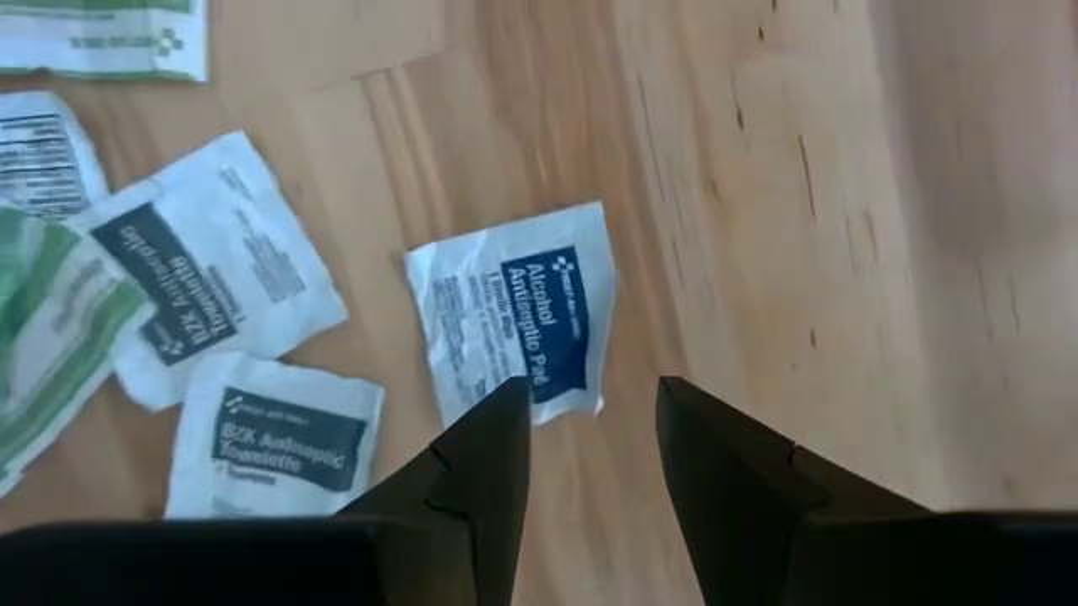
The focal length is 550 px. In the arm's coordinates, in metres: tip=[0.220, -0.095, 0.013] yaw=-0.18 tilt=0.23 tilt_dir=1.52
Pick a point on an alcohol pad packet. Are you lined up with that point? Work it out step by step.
Alcohol pad packet: pixel (514, 329)
Going straight down, the gripper lands at: (596, 360)
Error right in the picture ~ -0.021 m
Error up in the picture ~ 0.008 m
Picture right, in the arm's axes = (cos(yaw), sin(yaw)) = (cos(-0.18), sin(-0.18)) = (0.984, -0.179)
Picture up, in the arm's axes = (-sin(yaw), cos(yaw)) = (0.179, 0.984)
Move = error right * picture right + error up * picture up = -0.021 * (0.984, -0.179) + 0.008 * (0.179, 0.984) = (-0.019, 0.012) m
New position = tip + move = (0.220, -0.095) + (-0.019, 0.012) = (0.201, -0.083) m
Distance to move = sqrt((-0.019)**2 + 0.012**2) = 0.022 m
Lined up (within 0.02 m)? 0.022 >= 0.02, so no
